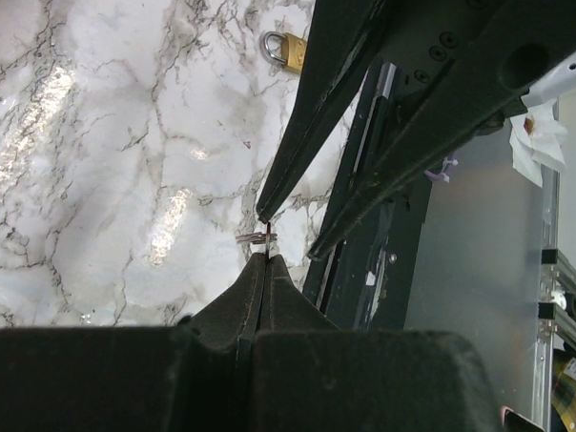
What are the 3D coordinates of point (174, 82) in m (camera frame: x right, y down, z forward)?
(-0.093, -0.109, 0.302)

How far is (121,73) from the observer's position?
27.6 centimetres

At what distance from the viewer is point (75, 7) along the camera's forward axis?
0.859 feet

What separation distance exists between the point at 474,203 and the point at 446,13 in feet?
1.768

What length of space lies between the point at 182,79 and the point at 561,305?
2.599ft

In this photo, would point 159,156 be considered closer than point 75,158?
No

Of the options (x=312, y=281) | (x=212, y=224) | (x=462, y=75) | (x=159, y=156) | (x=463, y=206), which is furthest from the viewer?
(x=463, y=206)

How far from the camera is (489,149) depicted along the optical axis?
64.7 cm

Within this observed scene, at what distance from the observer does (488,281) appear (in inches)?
23.10

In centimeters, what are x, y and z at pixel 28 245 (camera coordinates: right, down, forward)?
(-16.1, 1.8, 22.7)

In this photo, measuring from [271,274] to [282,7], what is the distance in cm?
35.7

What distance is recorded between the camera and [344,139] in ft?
1.385

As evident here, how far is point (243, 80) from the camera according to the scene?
0.345m

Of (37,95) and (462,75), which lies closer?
(462,75)

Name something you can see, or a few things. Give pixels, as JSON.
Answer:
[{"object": "small metal key", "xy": [256, 237]}]

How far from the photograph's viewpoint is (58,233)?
0.238 metres

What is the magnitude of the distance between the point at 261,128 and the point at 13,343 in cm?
33.2

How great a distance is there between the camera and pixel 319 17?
0.094 metres
